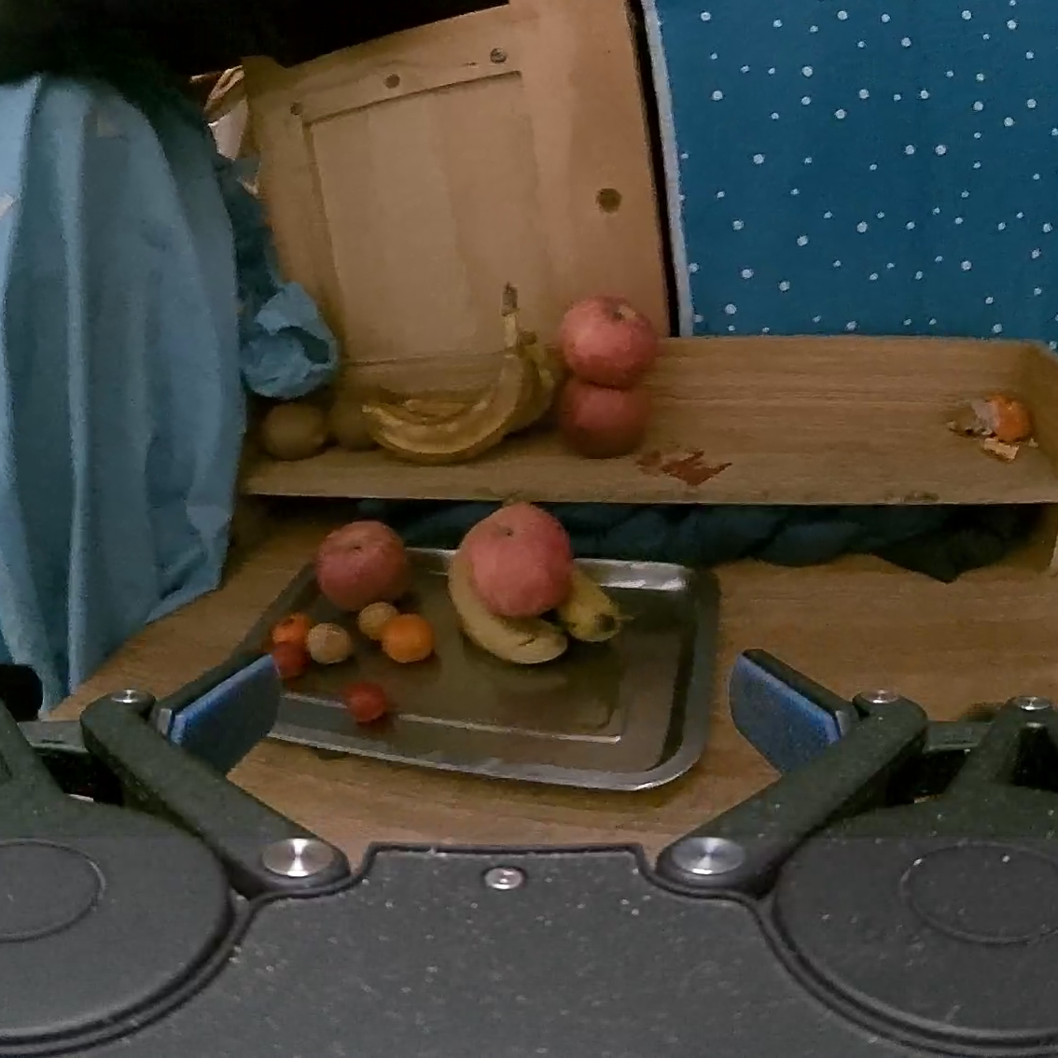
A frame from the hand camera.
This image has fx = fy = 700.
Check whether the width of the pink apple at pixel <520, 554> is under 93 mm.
Yep

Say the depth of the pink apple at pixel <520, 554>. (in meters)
0.400

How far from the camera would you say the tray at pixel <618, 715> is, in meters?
0.372

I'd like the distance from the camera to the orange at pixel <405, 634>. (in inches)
17.0

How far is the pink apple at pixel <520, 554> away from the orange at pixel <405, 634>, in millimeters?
96

